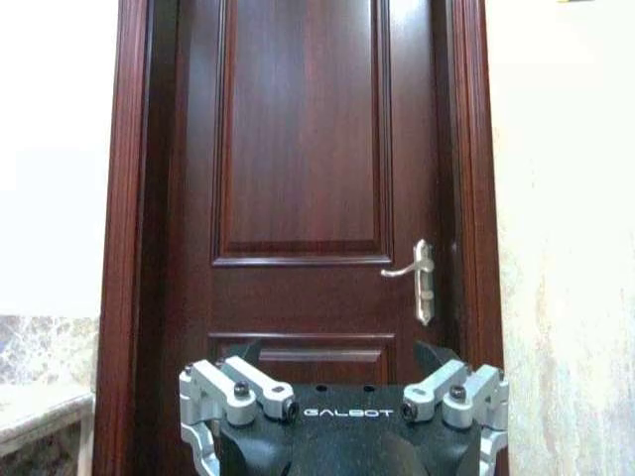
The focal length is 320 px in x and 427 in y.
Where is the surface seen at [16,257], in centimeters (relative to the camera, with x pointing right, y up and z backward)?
(-69.4, -3.4, -72.5)

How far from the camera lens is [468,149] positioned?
0.662 m

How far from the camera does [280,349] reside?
2.480 ft

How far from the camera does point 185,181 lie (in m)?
0.814

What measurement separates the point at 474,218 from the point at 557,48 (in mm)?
335

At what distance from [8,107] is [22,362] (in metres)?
0.460

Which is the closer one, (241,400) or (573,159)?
(241,400)

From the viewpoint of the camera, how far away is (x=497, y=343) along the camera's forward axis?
61.1 cm

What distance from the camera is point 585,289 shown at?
0.627 m

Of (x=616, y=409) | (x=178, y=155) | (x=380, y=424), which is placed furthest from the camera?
(x=178, y=155)

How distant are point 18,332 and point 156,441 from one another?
338 millimetres

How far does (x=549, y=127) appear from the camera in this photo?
26.22 inches

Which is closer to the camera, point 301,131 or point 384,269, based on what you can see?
point 384,269

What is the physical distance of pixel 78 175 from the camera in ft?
2.425

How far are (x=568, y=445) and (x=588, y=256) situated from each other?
27.4 cm

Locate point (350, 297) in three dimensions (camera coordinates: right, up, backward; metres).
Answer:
(0.064, -0.103, -0.755)

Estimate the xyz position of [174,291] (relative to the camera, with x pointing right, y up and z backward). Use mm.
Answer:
(-365, -98, -786)

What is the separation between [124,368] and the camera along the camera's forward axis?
66.7cm

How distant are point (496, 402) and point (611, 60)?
807 mm

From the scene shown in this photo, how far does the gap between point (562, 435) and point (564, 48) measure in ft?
1.930

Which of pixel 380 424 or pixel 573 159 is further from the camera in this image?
pixel 573 159

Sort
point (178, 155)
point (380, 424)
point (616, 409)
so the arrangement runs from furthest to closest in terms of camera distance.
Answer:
point (178, 155) > point (616, 409) > point (380, 424)

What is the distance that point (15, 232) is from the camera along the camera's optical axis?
734 mm
